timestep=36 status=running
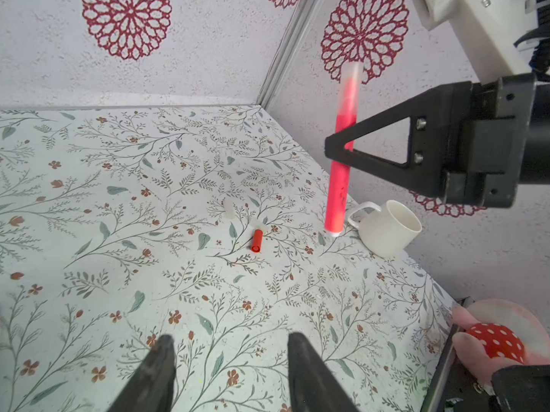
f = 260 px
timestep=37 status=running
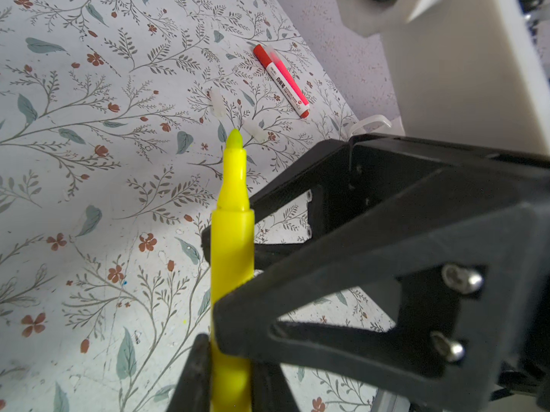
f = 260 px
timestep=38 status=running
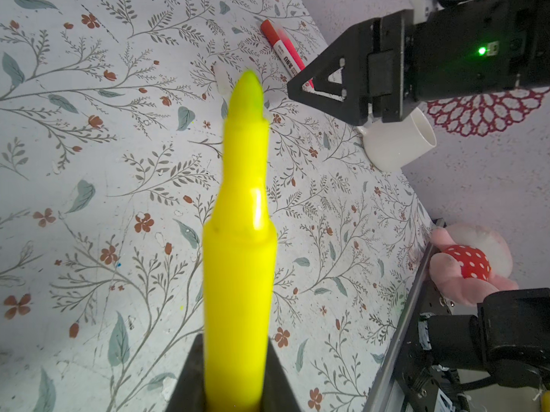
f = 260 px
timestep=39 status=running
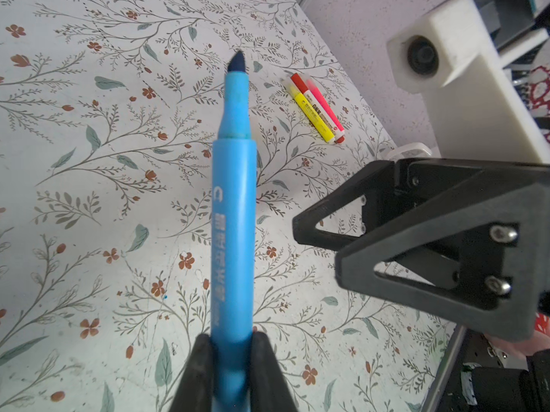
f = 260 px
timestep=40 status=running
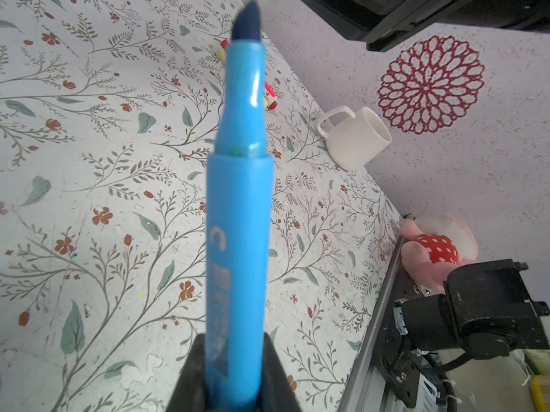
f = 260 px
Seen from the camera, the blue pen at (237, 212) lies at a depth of 54 millimeters.
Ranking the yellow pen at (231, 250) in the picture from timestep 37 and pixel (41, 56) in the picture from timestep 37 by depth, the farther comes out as pixel (41, 56) in the picture from timestep 37.
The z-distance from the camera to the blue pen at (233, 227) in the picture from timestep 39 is 82 millimeters.
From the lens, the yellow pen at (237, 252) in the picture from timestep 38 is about 51 millimeters away.
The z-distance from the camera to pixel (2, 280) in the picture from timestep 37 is 148 millimeters.
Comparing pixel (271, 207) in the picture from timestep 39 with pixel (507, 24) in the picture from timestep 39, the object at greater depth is pixel (271, 207) in the picture from timestep 39.
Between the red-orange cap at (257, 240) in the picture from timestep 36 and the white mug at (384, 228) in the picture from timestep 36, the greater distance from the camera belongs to the white mug.
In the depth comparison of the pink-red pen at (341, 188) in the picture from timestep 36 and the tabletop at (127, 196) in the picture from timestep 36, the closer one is the pink-red pen.
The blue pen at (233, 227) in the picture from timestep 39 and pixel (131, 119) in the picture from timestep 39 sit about 258 millimeters from each other.
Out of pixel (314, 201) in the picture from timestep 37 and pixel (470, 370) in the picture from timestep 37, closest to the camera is pixel (470, 370) in the picture from timestep 37.
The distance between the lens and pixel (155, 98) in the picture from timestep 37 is 282 millimeters.
